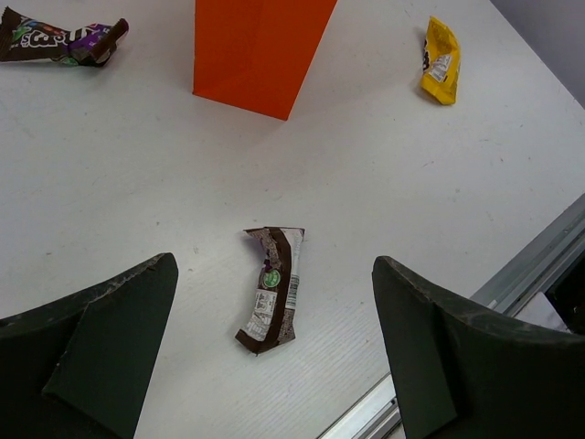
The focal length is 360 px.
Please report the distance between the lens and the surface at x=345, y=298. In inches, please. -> 14.5
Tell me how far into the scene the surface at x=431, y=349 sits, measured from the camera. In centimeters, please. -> 8.8
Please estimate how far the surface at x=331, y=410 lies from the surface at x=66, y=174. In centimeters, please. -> 33.3
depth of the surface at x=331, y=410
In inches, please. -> 12.9
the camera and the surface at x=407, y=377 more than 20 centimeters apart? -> no
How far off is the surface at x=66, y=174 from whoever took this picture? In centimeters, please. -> 33.8
